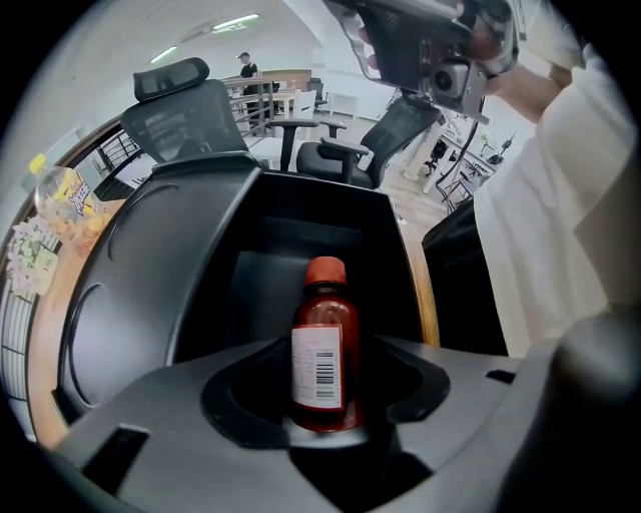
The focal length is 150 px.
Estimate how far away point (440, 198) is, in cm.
152.0
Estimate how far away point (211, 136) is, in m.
0.488
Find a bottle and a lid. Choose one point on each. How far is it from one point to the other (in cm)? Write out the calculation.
Bottle: pixel (326, 339), depth ≈ 7.8 cm
Lid: pixel (324, 268), depth ≈ 9.6 cm
Difference in the image plane ≈ 3.9 cm
Depth difference = 9.6 - 7.8 = 1.8 cm
Total distance = sqrt(difference in the image plane^2 + depth difference^2) = sqrt(3.9^2 + 1.8^2) = 4.3 cm
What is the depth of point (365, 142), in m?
0.858
